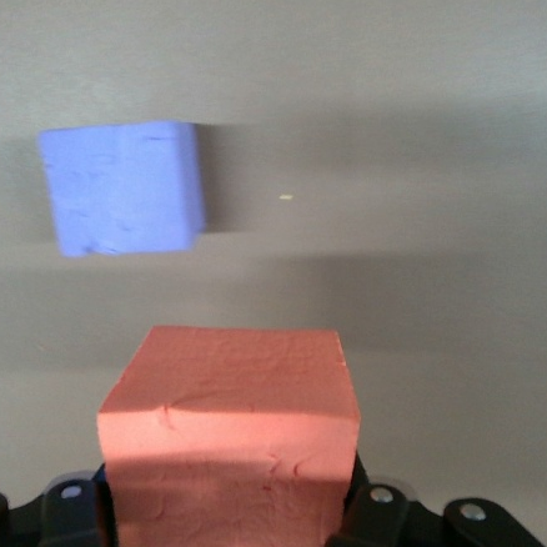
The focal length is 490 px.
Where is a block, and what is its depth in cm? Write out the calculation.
Position in the image: (229, 426)
Edges: (103, 451), (355, 451)
Size in the image = 355 − 103 = 252 px
Physical size ≈ 6.0 cm
Depth = focal length × physical size / size in the image = 490 × 6.0 / 252 = 11.7 cm
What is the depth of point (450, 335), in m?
0.305
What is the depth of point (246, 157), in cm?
27.0
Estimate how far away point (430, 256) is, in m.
0.289
